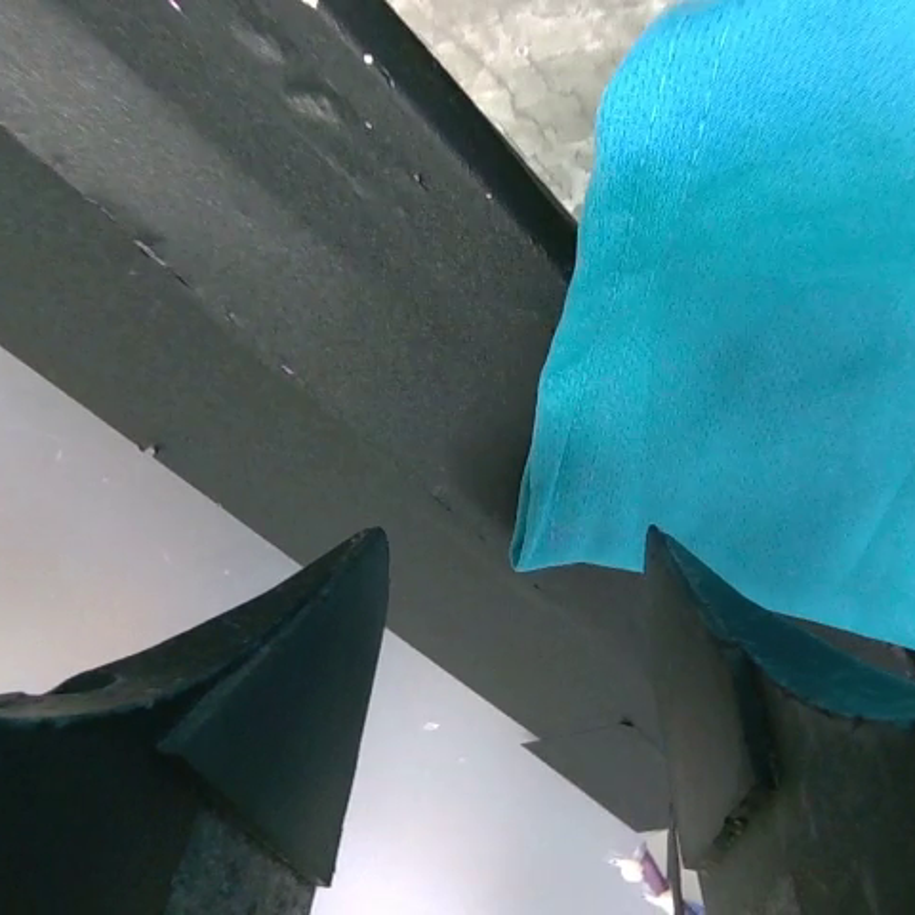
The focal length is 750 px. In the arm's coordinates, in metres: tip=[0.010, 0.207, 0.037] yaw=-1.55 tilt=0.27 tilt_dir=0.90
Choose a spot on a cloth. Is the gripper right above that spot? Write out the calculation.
Cloth: at (839, 363)
Where the gripper would land: (531, 488)
Offset right in the picture ~ 0.056 m
Offset up in the picture ~ 0.034 m
Picture right, in the arm's axes = (cos(yaw), sin(yaw)) = (cos(-1.55), sin(-1.55)) = (0.021, -1.000)
Picture up, in the arm's axes = (-sin(yaw), cos(yaw)) = (1.000, 0.021)
Move = offset right * picture right + offset up * picture up = 0.056 * (0.021, -1.000) + 0.034 * (1.000, 0.021) = (0.035, -0.055) m
Target = tip + move = (0.010, 0.207) + (0.035, -0.055) = (0.045, 0.152) m
Distance to move = sqrt(0.035**2 + (-0.055)**2) = 0.065 m
Lined up (within 0.02 m)? 0.065 >= 0.02, so no
